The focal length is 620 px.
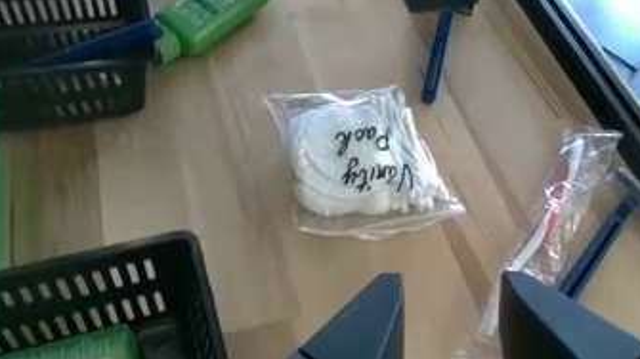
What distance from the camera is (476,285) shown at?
1.072 feet

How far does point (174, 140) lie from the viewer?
377mm

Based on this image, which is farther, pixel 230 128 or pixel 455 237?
pixel 230 128

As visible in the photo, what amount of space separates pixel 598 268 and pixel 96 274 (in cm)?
26.1

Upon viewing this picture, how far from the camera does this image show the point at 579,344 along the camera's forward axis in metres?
0.071

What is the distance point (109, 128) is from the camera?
381mm

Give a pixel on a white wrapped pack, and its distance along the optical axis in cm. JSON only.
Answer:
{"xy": [352, 163], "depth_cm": 34.3}

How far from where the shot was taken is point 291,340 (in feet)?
1.002

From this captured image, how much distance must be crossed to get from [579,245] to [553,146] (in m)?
0.078

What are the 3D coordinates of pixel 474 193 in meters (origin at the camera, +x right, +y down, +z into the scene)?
(0.094, 0.009, 0.364)

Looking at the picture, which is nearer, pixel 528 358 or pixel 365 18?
pixel 528 358

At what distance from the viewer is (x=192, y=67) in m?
0.414

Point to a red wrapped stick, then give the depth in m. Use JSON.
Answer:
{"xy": [553, 226], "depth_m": 0.347}

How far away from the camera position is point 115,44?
347 millimetres

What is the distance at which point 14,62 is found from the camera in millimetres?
408

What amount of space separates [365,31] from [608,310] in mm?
253

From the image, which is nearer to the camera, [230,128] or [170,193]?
[170,193]

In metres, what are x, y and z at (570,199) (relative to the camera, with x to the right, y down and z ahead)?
(0.152, 0.012, 0.359)

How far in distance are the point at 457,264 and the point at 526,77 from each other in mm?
170
